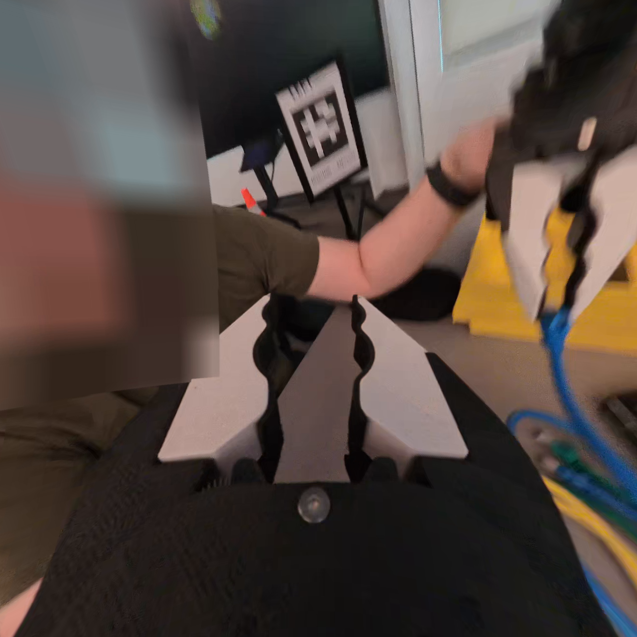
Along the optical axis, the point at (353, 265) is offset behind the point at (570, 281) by 26.4 cm.
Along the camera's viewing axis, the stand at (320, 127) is 76.9 cm out.
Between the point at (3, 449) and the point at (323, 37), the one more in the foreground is the point at (3, 449).
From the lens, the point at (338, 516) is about 4.9 cm away.
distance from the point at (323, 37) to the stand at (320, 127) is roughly 69.8 cm
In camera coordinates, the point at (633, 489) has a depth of 16.4 cm.
